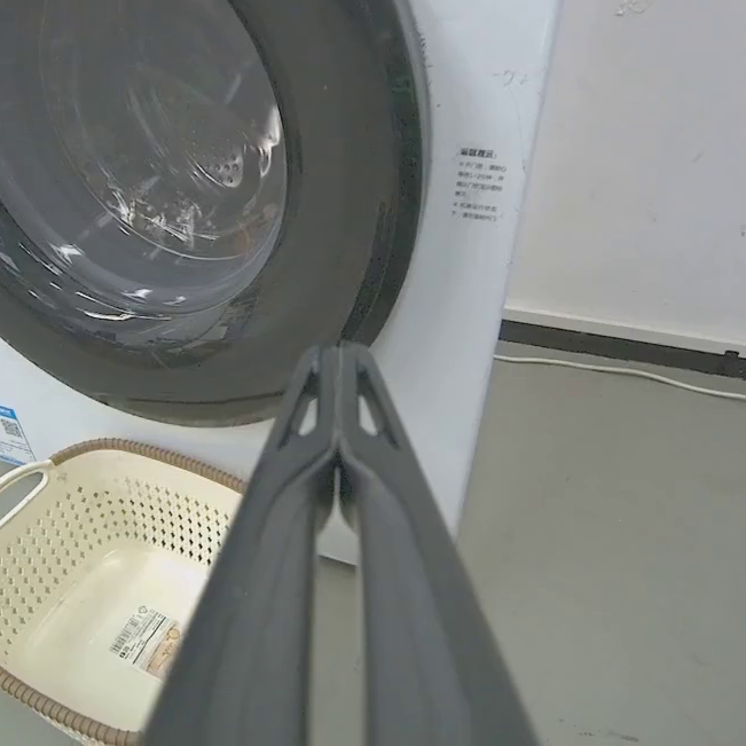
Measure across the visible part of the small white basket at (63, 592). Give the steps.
Physical span ≈ 25.6 cm
Edge pixels: (18, 698), (128, 441)
Span in the image = sqrt((128 - 18)^2 + (698 - 441)^2) = 280 px
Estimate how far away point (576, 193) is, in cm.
85.7
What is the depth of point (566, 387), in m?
0.921
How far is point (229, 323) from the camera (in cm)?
45.8
